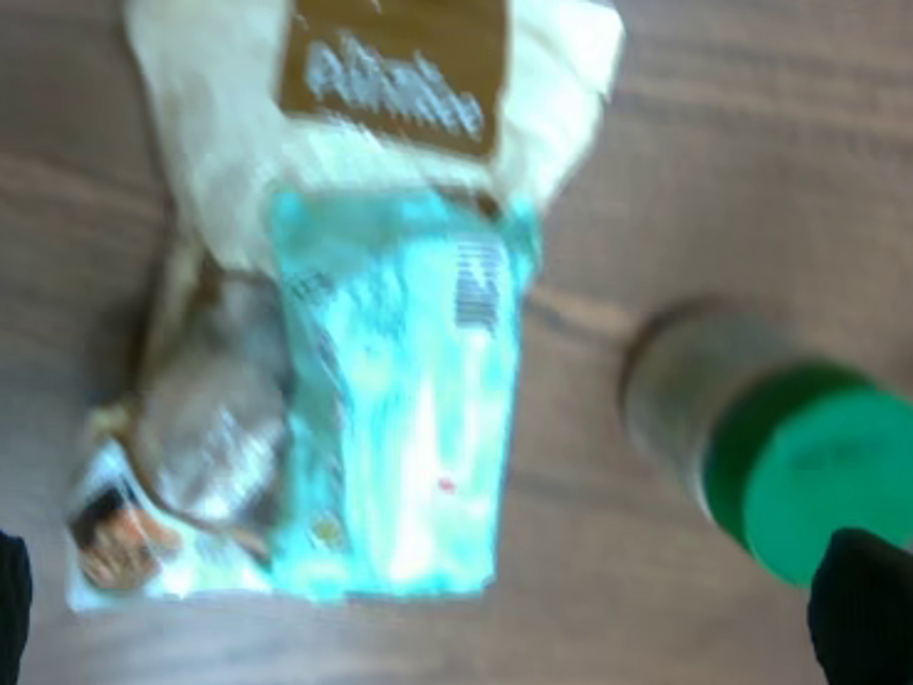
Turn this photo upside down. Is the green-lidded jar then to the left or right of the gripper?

left

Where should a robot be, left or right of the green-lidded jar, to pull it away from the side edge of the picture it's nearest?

left

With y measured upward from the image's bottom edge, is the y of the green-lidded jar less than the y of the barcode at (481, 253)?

yes

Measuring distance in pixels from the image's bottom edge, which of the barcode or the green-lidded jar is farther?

the barcode

